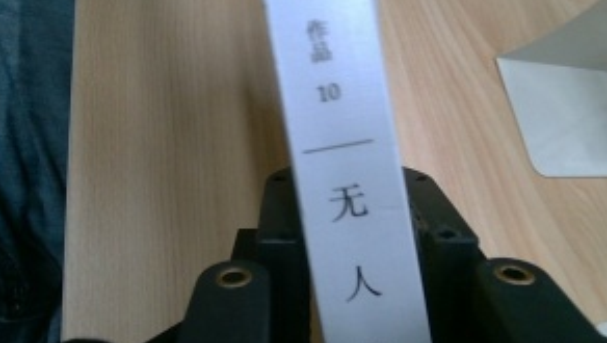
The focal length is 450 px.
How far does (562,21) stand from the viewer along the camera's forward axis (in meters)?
0.341

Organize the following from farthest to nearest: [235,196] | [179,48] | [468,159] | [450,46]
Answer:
[450,46] → [468,159] → [179,48] → [235,196]

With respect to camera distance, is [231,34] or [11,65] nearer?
[231,34]

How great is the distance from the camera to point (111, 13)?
0.694ft

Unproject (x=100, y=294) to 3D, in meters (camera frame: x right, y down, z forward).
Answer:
(-0.073, 0.045, 0.164)

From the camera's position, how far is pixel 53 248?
0.863ft

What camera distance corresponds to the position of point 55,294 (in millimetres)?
253

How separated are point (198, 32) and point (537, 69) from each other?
225mm

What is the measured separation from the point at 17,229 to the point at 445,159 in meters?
0.234

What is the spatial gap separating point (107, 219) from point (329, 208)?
0.436ft

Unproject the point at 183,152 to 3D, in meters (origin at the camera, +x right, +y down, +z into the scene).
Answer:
(-0.052, -0.008, 0.196)

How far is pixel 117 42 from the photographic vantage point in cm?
20.6

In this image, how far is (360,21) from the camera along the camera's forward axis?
0.067 metres

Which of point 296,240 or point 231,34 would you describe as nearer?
point 296,240

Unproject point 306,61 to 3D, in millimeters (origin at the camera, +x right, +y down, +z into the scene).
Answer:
(0, -17, 68)

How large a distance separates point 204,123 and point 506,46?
0.217m

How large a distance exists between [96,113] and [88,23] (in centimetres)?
4.7

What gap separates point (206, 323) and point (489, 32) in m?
0.303

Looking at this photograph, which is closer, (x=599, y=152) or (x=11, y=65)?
(x=11, y=65)

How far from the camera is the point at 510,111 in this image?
0.280 metres

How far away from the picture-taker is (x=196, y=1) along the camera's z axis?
23.2 cm

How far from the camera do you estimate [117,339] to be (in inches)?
6.29

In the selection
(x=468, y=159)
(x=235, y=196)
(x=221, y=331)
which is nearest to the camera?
(x=221, y=331)
